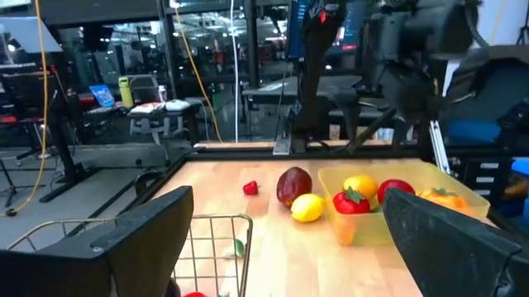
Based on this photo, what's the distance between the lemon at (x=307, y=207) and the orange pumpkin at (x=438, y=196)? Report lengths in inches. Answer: 8.9in.
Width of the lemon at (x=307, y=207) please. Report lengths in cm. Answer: 6.2cm.
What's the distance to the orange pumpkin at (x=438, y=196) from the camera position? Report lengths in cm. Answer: 46.1cm.
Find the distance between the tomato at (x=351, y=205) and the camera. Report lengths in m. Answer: 0.464m.
